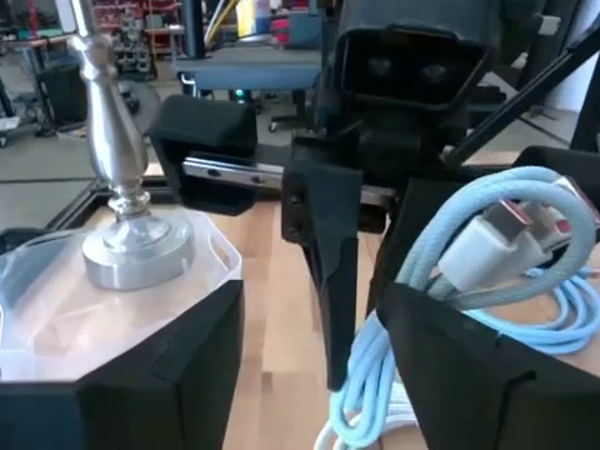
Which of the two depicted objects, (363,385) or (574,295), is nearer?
(363,385)

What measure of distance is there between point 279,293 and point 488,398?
14.66 inches

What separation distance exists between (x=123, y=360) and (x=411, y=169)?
14.2 centimetres

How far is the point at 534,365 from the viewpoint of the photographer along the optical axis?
0.065 metres

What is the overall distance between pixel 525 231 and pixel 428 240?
0.024 meters

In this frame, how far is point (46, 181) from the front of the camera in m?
2.866

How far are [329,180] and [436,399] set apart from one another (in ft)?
0.307

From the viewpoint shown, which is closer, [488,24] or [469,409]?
[469,409]

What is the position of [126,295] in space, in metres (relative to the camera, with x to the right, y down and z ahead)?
(-0.187, 0.076, 0.426)

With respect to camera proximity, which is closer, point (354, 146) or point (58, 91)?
point (354, 146)

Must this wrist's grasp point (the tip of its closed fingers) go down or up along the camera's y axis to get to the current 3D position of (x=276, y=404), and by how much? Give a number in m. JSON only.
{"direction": "down", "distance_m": 0.118}

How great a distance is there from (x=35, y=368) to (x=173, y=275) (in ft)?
0.505

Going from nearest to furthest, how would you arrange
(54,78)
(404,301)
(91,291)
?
1. (404,301)
2. (91,291)
3. (54,78)

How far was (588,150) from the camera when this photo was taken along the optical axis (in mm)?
581

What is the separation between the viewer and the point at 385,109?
0.548ft

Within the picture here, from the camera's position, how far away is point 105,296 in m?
0.425

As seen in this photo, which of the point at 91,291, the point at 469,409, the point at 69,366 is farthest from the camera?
the point at 91,291

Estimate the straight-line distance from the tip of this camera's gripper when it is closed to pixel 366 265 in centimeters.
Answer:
37.0

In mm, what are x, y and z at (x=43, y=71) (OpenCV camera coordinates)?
(-2108, -1257, 3201)

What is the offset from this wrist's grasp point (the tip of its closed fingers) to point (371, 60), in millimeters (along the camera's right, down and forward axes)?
(21, -78, 34)

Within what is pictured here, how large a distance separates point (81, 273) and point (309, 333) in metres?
0.281

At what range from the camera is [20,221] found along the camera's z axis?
2.409 meters

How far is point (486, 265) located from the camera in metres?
0.110

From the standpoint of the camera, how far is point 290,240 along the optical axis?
0.648 ft

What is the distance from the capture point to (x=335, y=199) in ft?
0.518

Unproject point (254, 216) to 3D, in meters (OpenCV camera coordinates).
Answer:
(-0.067, -0.012, 0.587)

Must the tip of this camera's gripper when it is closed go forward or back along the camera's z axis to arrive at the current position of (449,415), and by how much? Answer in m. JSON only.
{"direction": "back", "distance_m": 0.034}
